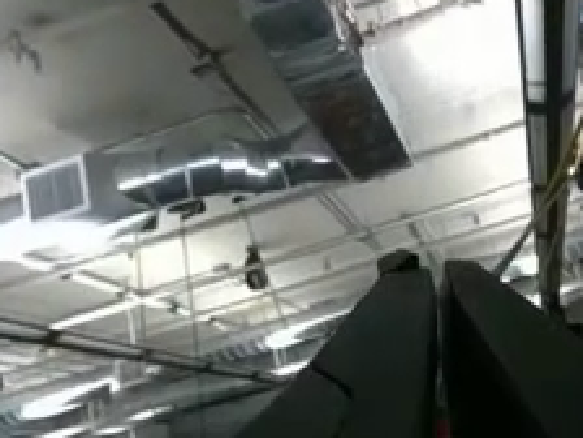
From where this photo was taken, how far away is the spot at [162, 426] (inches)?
Approx. 191.5 in.
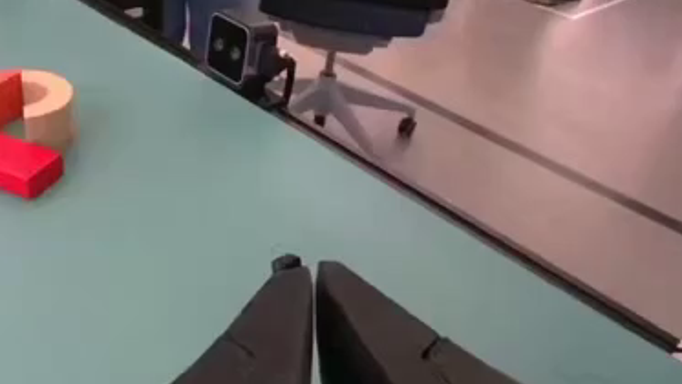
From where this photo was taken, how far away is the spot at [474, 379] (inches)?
Approx. 2.6 in.
